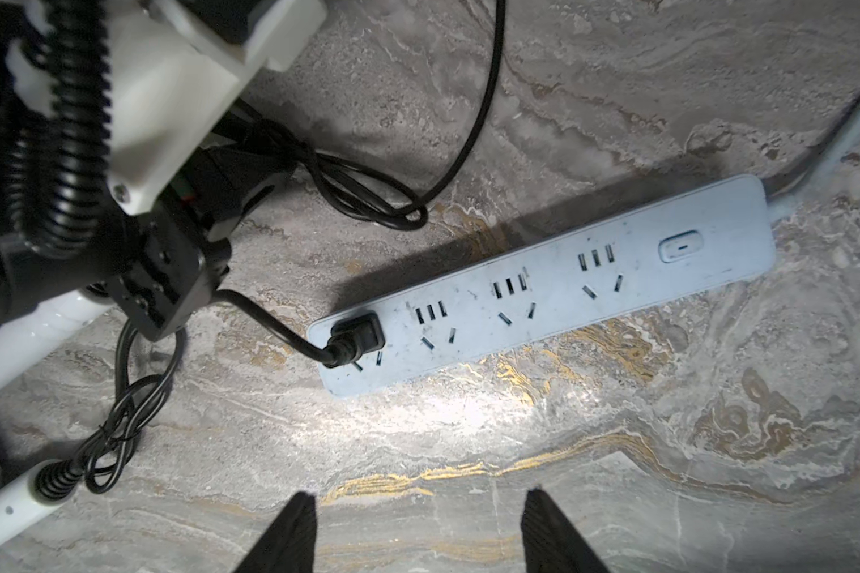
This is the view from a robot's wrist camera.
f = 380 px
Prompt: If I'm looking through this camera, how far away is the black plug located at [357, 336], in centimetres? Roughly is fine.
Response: 19

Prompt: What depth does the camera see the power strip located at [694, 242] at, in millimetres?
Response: 174

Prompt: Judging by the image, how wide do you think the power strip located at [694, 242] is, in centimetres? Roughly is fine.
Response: 4

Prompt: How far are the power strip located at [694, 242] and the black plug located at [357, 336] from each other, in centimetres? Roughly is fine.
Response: 16

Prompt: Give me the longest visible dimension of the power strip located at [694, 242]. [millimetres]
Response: 187

